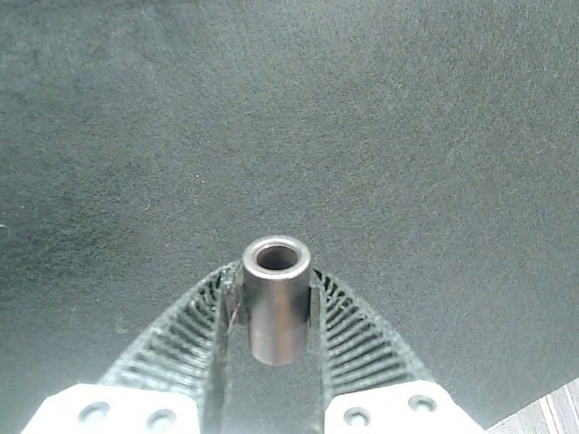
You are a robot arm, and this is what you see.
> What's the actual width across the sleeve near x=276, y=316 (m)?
0.020 meters
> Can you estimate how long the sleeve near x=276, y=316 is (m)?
0.041 meters
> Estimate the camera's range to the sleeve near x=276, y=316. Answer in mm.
119 millimeters
